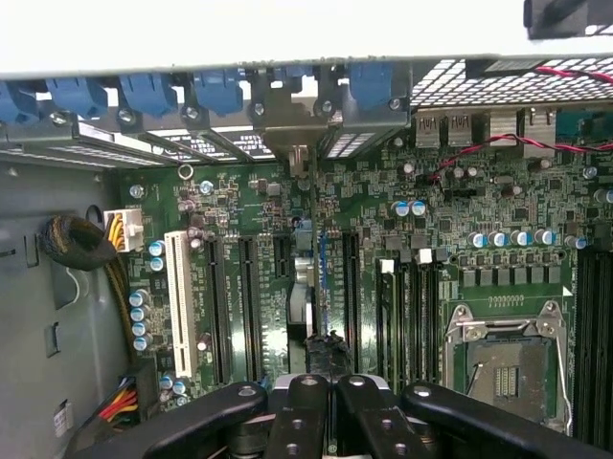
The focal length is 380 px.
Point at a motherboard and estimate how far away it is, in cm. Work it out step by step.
Pixel: (369, 267)
Opposite edges: (129, 255), (577, 281)
Apparent size = sqrt((577 - 129)^2 + (281 - 255)^2) = 449 px
True size ≈ 27.4 cm
Distance from the camera = focal length * true size / apparent size = 380 * 27.4 / 449 = 23.2 cm
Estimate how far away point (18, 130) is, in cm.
11.3
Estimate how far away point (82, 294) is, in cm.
18.7
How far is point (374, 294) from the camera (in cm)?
22.9
